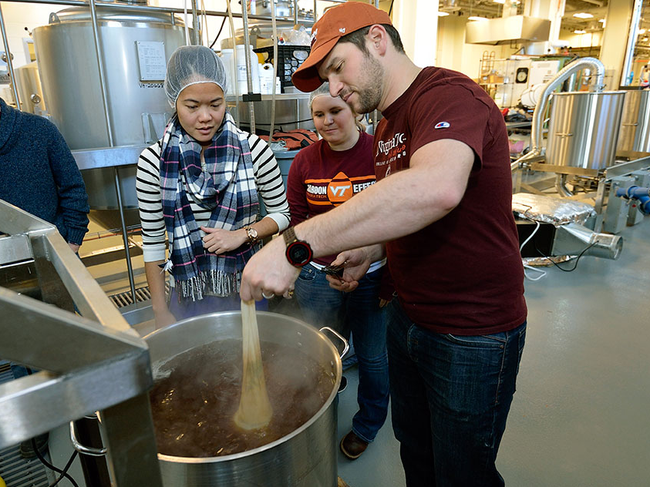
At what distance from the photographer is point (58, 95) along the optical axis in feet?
7.03

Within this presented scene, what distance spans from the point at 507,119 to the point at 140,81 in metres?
5.91

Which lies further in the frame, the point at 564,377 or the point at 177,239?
the point at 564,377

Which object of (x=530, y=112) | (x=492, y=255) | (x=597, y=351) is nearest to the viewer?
(x=492, y=255)

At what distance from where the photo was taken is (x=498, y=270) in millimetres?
1003

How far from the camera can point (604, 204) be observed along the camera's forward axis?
13.8 ft

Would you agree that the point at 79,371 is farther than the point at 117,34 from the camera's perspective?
No

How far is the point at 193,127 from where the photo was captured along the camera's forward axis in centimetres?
141

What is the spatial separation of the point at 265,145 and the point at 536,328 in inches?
78.5

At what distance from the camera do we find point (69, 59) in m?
2.06

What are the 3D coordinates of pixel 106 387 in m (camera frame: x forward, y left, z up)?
(0.37, 0.19, -0.12)

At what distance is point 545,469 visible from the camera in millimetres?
1691

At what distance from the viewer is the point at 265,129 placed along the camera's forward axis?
2611 mm

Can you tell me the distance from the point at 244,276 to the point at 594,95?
395 centimetres

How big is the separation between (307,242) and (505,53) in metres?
15.0

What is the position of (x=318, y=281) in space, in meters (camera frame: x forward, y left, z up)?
(1.64, 0.03, -0.14)

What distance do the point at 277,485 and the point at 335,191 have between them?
101cm

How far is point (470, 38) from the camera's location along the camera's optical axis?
8.31 metres

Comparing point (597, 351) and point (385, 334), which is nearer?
point (385, 334)

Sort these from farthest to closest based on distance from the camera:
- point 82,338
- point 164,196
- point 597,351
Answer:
point 597,351 → point 164,196 → point 82,338

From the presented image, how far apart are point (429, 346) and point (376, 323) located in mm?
613

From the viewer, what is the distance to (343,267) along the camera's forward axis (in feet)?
4.73

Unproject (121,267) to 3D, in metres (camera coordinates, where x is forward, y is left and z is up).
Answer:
(3.80, 1.80, -0.21)
